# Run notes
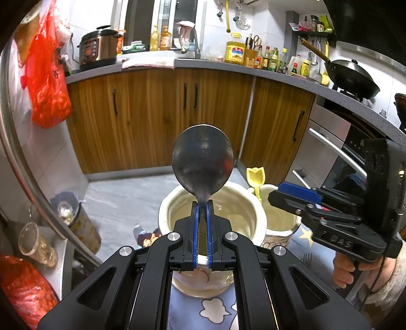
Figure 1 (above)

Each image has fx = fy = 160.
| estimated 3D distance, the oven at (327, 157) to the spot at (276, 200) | 51.9 cm |
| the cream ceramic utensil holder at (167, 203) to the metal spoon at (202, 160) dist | 4.5 cm |
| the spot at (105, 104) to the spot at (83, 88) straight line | 18.4 cm |
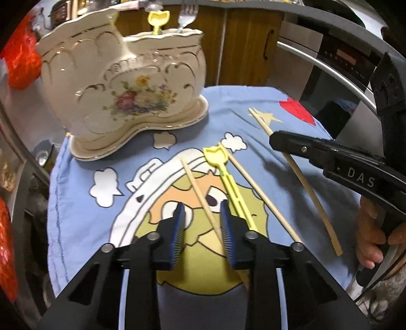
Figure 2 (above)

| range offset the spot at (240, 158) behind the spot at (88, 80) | 9.2 cm |
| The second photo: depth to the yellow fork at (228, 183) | 14.8 cm |
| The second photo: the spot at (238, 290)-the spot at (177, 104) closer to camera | the spot at (238, 290) |
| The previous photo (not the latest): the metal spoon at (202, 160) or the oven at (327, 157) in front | the metal spoon |
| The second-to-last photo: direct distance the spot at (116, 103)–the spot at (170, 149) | 46.9 cm |
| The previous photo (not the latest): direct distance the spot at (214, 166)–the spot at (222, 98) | 89.0 cm |
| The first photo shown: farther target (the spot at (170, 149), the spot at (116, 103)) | the spot at (170, 149) |
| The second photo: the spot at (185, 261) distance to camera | 10.8 cm |
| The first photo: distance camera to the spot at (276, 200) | 15.3 cm |
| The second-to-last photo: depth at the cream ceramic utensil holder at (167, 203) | 12.1 cm |
